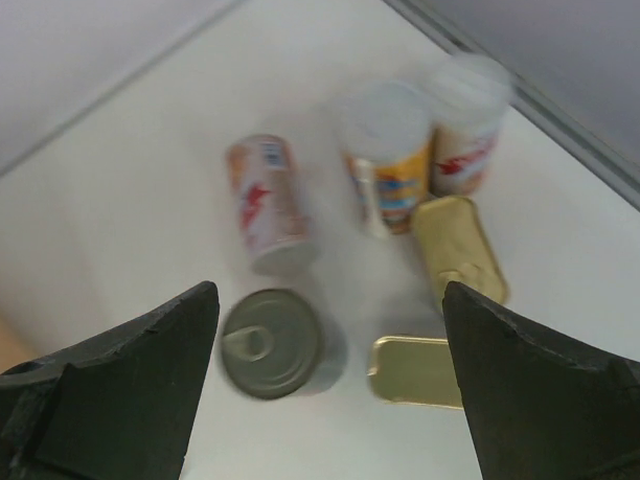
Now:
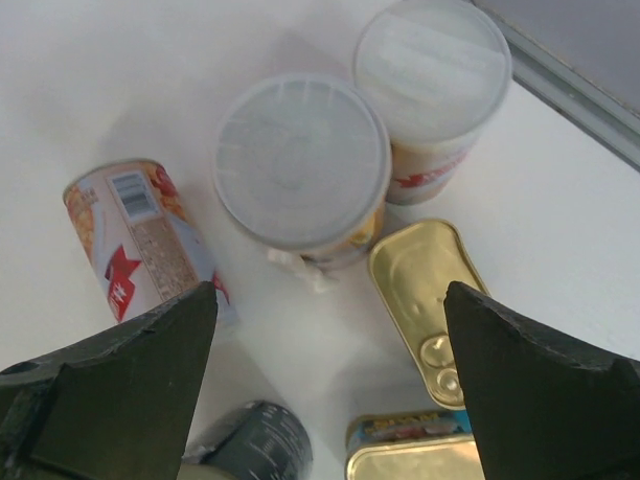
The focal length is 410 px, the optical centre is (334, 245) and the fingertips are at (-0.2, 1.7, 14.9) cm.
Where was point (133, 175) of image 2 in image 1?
[273, 144]
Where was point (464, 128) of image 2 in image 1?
[479, 121]
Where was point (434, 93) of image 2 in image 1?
[464, 103]
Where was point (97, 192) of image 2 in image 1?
[251, 149]
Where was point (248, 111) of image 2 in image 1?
[360, 94]
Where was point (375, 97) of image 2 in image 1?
[429, 100]
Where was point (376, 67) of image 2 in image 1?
[434, 86]
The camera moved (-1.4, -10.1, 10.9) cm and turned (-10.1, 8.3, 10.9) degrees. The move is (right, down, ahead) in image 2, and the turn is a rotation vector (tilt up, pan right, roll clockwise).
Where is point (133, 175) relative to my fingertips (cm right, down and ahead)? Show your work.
Same point in image 1: (273, 144)
Lens distortion: small
Corrected for the turn = (273, 144) rotated by (10.1, -8.3, -10.9) degrees = (178, 79)
Parallax in y = 79 - 175 = -96 px
Pixels from centre = 79 - 245 = -166 px
Depth = (focal length * move down - pixels from centre * move ahead) / parallax = (410 * (-10.1) - (-166) * 10.9) / (-96) = (-4141 - (-1809.4)) / (-96) = -2331.6 / (-96) = 24.3 cm
Right of the camera: about -12.1 cm
Down from the camera: about -4.2 cm
Offset = (right, down, depth) - fingertips = (-12.1, -4.2, 24.3) - (-0.2, 1.7, 14.9) = (-11.9, -5.9, 9.4) cm
Between the fingers? no
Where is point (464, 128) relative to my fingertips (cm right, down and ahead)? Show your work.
Same point in image 1: (479, 121)
Lens distortion: small
Corrected for the turn = (479, 121) rotated by (10.1, -8.3, -10.9) degrees = (390, 22)
Parallax in y = 22 - 128 = -106 px
Pixels from centre = 22 - 245 = -223 px
Depth = (focal length * move down - pixels from centre * move ahead) / parallax = (410 * (-10.1) - (-223) * 10.9) / (-106) = (-4141 - (-2430.7)) / (-106) = -1710.3 / (-106) = 16.1 cm
Right of the camera = (x - centre x) * depth / focal length = (464 - 334) * 16.1 / 410 = 5.1 cm
Down from the camera = (y - centre y) * depth / focal length = (128 - 245) * 16.1 / 410 = -4.6 cm
Offset = (right, down, depth) - fingertips = (5.1, -4.6, 16.1) - (-0.2, 1.7, 14.9) = (5.3, -6.3, 1.2) cm
Between the fingers? no
